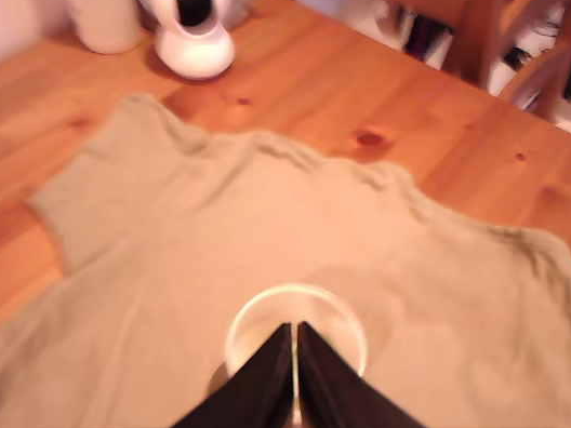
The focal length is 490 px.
**Question:** Of the two, pixel column 283, row 120 and pixel column 535, row 92, which one is farther back?
**Answer:** pixel column 535, row 92

**Question:** Of the two, pixel column 360, row 166 and pixel column 514, row 296, which one is farther back?
**Answer:** pixel column 360, row 166

**Question:** Of the two, pixel column 17, row 284 and pixel column 79, row 25, which one is farther back?
**Answer:** pixel column 79, row 25

**Question:** How far back from the lens is pixel column 561, row 169 (mm)?
**Answer:** 495

**Question:** Determine the distance from pixel column 360, row 166 to pixel column 79, row 25. (in mm)
**Answer:** 355

**Question:** Please estimate how far pixel column 17, row 284 lies from pixel column 283, row 120. (in mm)
**Answer:** 293

